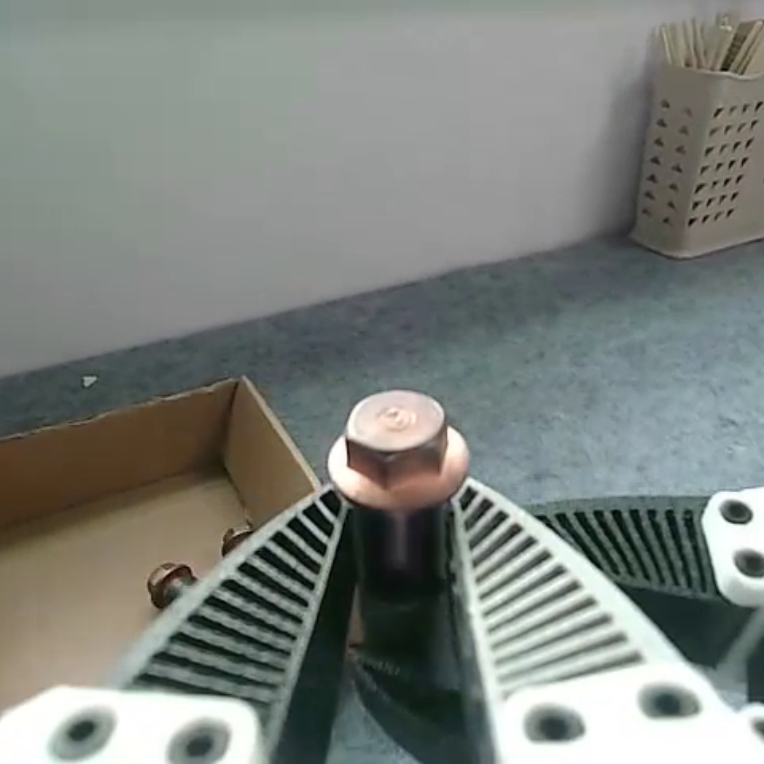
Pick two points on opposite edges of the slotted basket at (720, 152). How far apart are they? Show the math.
Real span ≈ 15.4 cm
Edges: (711, 251), (739, 75)
Apparent span = √((739 − 711)² + (251 − 75)²) = 178 px
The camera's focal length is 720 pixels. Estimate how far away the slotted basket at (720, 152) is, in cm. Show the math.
Distance = focal length × real span / apparent span = 720 × 15.4 / 178 = 62.3 cm
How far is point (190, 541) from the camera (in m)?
0.350
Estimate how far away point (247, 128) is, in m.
0.467
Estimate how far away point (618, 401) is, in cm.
46.2
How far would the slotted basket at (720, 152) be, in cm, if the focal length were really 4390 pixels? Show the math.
Distance = focal length × real span / apparent span = 4390 × 15.4 / 178 = 379.8 cm
